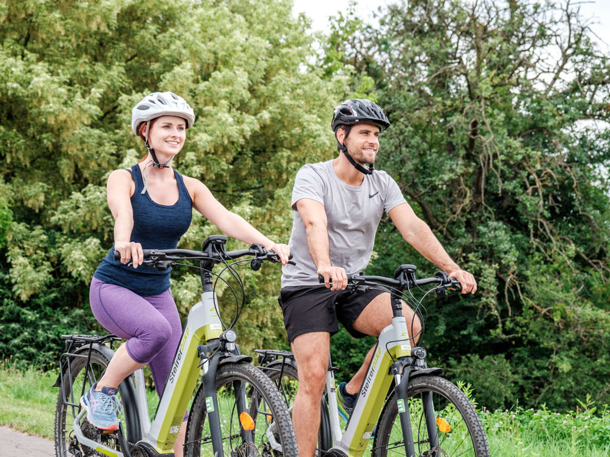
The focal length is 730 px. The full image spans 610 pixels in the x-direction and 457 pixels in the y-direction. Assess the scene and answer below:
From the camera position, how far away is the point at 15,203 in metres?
15.5

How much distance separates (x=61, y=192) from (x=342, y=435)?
13.9 metres

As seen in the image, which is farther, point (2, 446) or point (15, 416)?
point (15, 416)

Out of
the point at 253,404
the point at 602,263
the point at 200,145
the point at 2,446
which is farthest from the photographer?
the point at 602,263

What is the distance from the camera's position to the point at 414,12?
19484 mm

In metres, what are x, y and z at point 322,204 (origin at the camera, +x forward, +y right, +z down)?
(3.51, 0.08, -0.12)

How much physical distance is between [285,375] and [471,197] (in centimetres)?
1535

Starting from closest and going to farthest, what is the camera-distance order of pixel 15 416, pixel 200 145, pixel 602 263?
1. pixel 15 416
2. pixel 200 145
3. pixel 602 263

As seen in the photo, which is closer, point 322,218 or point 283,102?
point 322,218

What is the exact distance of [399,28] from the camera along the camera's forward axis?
19.7 m

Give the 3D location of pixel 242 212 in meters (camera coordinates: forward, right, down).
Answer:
(14.59, -1.25, -0.33)

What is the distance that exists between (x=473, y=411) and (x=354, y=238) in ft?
3.68

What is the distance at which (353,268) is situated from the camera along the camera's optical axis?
3.65m

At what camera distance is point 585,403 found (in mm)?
17594

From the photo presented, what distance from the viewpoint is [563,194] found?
757 inches

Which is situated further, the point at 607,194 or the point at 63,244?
the point at 607,194

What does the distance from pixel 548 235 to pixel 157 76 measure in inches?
406

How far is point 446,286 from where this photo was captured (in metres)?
3.33

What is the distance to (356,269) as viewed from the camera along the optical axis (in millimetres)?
3664

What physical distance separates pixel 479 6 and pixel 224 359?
17116 millimetres

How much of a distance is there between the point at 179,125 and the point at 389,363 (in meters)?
1.54

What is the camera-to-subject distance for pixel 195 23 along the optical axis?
53.4 ft

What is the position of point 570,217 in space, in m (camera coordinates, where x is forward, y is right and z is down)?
(19.42, 7.10, -0.30)
